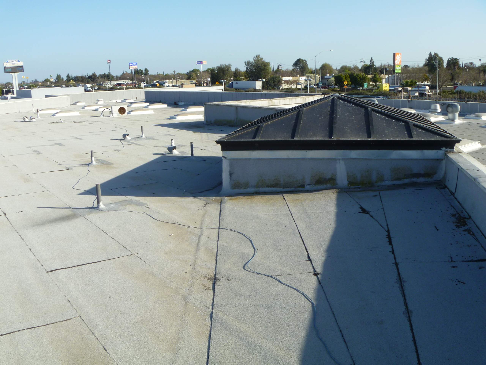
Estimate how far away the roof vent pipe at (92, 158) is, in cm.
1082.6
